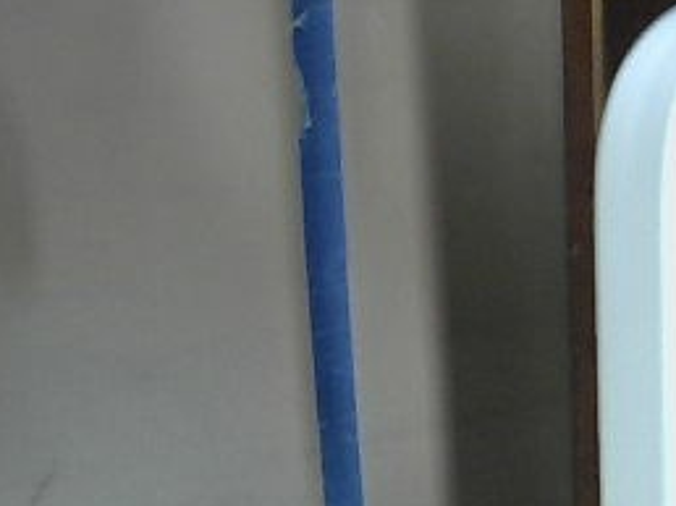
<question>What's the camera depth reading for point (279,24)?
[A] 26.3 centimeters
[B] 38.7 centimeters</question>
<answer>A</answer>
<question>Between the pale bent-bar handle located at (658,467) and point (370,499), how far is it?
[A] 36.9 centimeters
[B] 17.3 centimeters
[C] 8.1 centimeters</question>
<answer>B</answer>
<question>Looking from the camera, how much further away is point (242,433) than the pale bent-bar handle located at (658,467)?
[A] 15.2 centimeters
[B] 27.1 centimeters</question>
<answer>A</answer>
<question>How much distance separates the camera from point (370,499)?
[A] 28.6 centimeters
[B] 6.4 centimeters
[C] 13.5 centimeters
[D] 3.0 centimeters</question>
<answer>A</answer>
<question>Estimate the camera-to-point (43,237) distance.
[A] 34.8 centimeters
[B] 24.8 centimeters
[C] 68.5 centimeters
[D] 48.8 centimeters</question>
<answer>B</answer>
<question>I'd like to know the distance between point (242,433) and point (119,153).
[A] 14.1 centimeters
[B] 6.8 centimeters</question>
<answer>B</answer>
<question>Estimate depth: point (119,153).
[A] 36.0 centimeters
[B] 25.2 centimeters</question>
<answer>B</answer>
